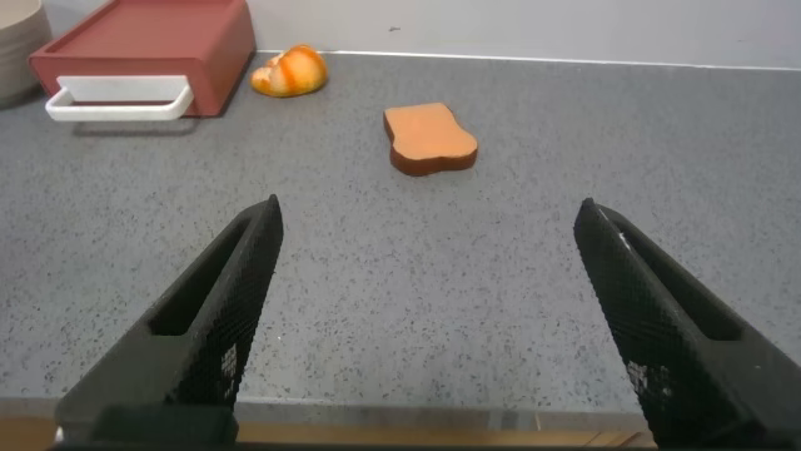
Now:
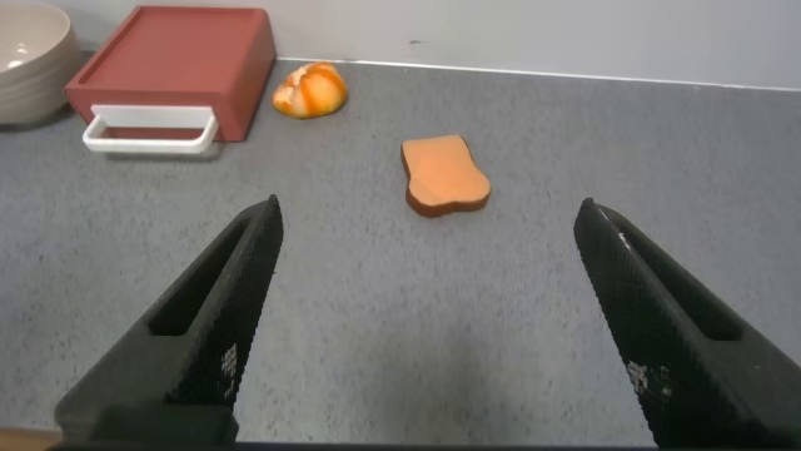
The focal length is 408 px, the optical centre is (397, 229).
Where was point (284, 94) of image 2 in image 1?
[263, 73]
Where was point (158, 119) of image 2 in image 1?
[129, 90]
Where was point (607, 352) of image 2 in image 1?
hidden
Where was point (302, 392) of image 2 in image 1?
[278, 343]
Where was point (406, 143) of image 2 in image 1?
[388, 110]
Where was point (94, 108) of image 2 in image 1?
[60, 79]
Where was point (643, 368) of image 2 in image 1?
on the gripper
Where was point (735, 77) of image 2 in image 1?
[706, 57]
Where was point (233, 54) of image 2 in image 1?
[211, 32]
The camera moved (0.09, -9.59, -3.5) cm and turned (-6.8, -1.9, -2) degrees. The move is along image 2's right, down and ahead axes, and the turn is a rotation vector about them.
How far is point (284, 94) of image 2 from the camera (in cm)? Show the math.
Same point in image 1: (263, 73)
Lens distortion: small
With the camera's turn undone = (263, 73) rotated by (6.8, 1.9, 2) degrees = (277, 12)
Shift in y = 12 - 94 = -82 px
Pixels from centre = 12 - 229 = -217 px
Depth = (focal length * move down - pixels from centre * move ahead) / shift = (408 * (-9.59) - (-217) * (-3.5)) / (-82) = (-3912.72 - 759.5) / (-82) = -4672.22 / (-82) = 57.0 cm
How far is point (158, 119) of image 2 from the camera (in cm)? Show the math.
Same point in image 1: (129, 90)
Lens distortion: small
With the camera's turn undone = (129, 90) rotated by (6.8, 1.9, 2) degrees = (141, 28)
Shift in y = 28 - 119 = -91 px
Pixels from centre = 28 - 229 = -201 px
Depth = (focal length * move down - pixels from centre * move ahead) / shift = (408 * (-9.59) - (-201) * (-3.5)) / (-91) = (-3912.72 - 703.5) / (-91) = -4616.22 / (-91) = 50.7 cm
